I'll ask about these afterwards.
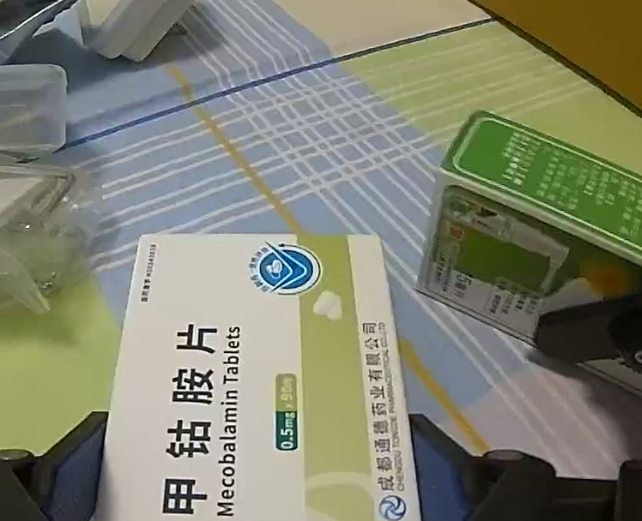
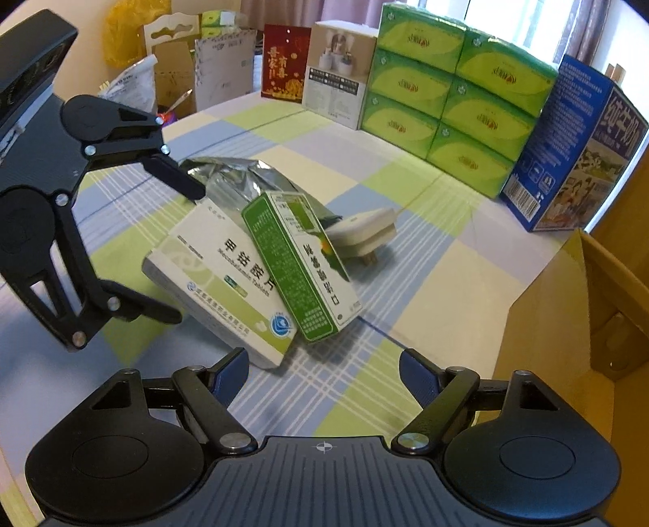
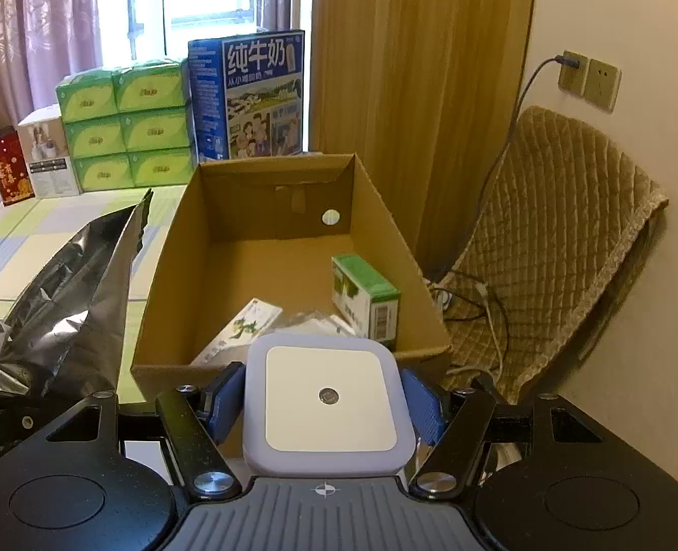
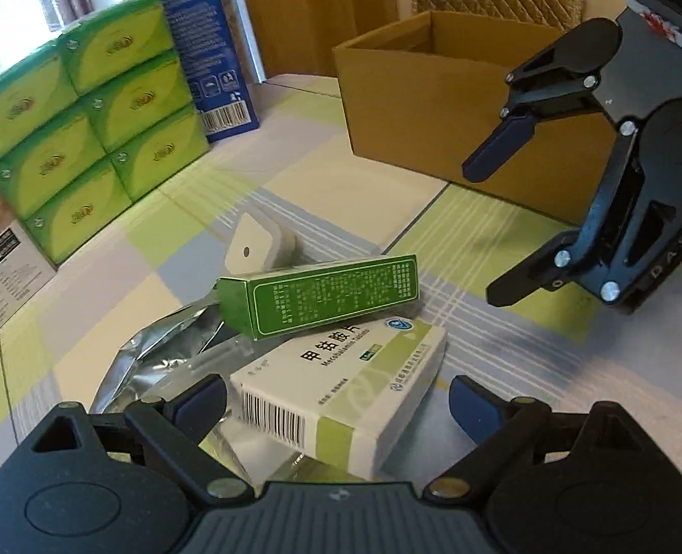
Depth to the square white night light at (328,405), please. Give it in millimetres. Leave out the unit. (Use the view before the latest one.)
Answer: 123
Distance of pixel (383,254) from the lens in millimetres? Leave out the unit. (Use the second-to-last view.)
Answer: 400
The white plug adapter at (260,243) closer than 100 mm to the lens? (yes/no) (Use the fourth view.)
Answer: no
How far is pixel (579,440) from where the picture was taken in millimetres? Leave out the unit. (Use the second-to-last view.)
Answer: 68
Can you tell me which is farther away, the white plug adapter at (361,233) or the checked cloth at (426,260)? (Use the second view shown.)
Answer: checked cloth
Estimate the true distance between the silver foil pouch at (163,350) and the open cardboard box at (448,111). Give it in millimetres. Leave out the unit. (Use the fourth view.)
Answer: 290
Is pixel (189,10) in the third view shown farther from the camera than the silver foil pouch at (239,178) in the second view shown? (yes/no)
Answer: yes
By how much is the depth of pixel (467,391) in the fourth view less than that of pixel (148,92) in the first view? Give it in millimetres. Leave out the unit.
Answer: 149
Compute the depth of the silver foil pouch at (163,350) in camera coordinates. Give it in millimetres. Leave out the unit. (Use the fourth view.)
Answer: 221
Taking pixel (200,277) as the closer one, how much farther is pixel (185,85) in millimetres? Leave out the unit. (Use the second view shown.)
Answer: 703
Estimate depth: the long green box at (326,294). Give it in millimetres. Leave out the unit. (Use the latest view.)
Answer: 205
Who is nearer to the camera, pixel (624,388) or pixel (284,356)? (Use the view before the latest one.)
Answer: pixel (284,356)
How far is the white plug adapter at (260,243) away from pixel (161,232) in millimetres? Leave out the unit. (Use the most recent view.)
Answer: 183
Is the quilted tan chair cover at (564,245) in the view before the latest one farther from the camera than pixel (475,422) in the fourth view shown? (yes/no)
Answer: yes
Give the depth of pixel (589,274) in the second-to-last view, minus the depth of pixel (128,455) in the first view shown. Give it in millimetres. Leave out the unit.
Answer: 404
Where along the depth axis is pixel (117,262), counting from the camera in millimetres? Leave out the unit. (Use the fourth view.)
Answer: 364
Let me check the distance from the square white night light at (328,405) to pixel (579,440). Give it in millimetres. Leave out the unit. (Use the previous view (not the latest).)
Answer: 80
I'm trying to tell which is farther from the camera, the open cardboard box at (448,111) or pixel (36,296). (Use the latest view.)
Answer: pixel (36,296)
